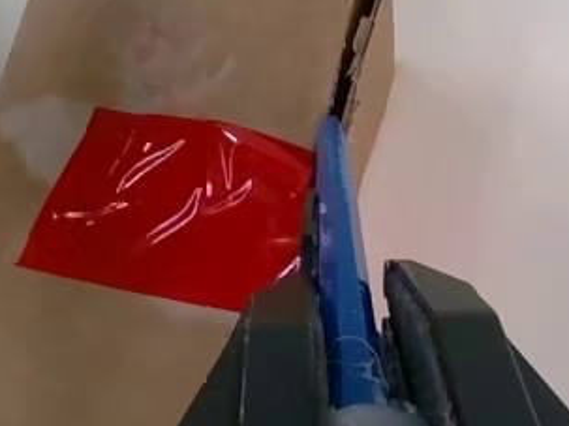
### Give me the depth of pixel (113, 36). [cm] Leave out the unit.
18.0

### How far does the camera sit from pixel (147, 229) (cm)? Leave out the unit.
15.9

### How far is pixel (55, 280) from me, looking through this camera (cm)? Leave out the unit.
16.3

